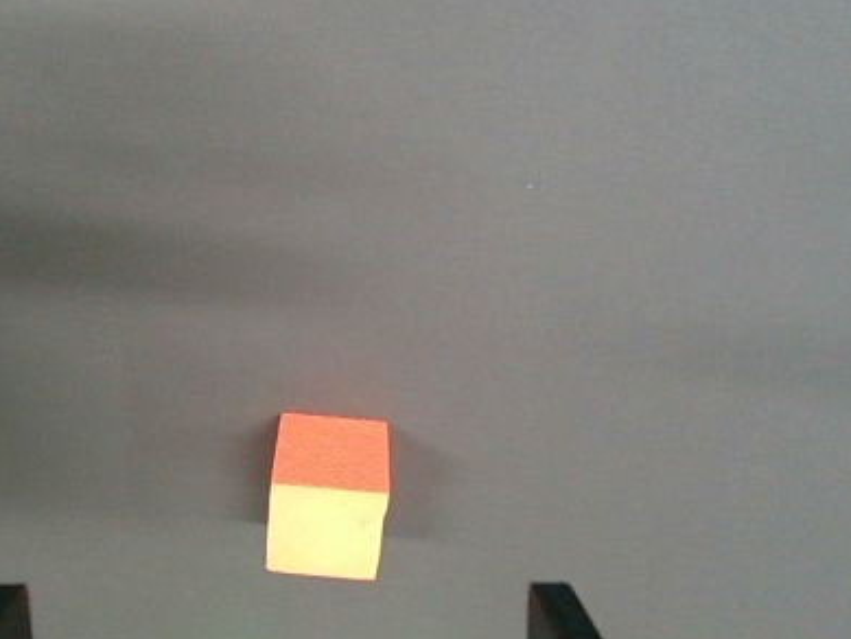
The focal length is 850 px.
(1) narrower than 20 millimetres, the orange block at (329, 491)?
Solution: no
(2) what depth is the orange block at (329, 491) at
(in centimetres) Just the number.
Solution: 42.7
